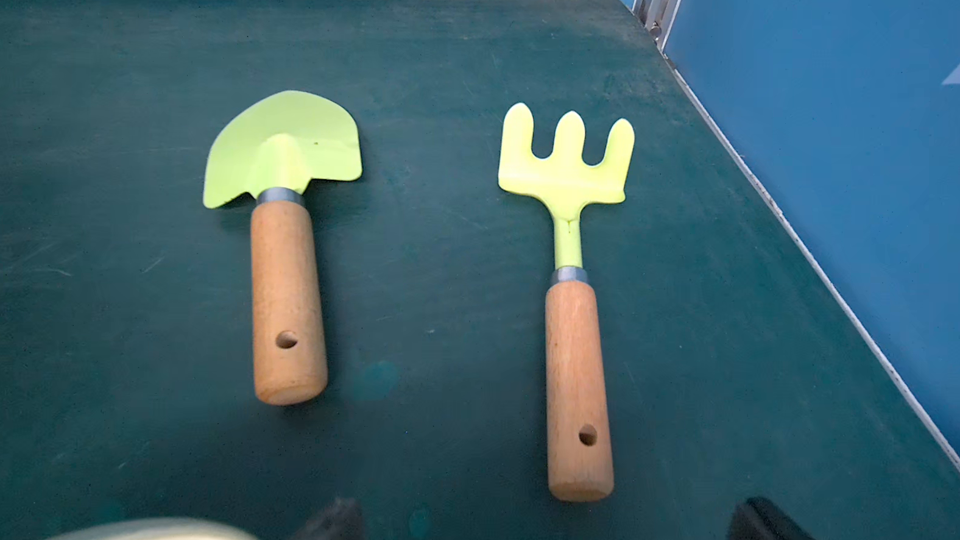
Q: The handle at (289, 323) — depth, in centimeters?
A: About 15.8 centimeters from the camera.
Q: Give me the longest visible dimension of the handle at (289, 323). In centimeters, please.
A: I make the handle at (289, 323) about 8.6 centimeters.
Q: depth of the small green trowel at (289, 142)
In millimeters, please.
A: The small green trowel at (289, 142) sits about 218 millimeters away.
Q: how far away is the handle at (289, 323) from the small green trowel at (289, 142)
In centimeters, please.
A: Best guess: 11.1 centimeters.
